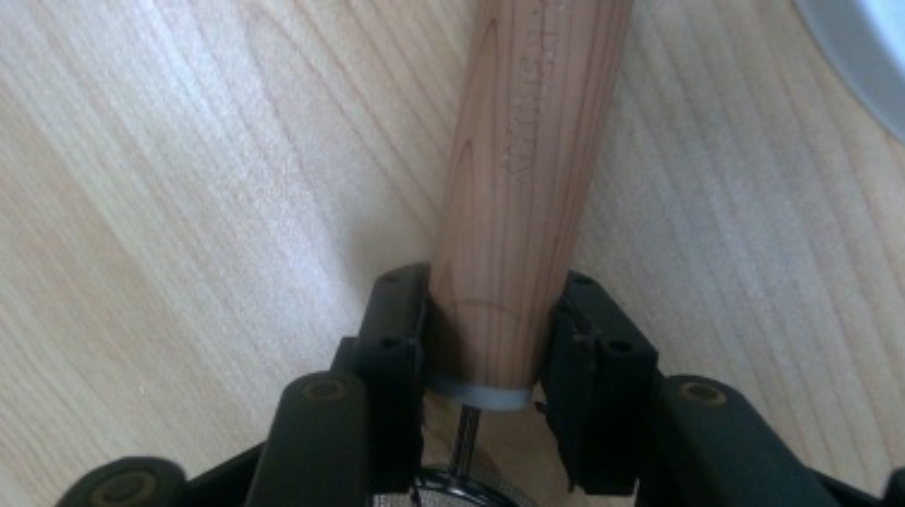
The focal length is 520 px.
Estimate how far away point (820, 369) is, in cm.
12.1
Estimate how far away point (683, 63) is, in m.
0.102
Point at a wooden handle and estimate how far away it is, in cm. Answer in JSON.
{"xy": [544, 53], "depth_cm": 7.2}
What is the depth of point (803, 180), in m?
0.108
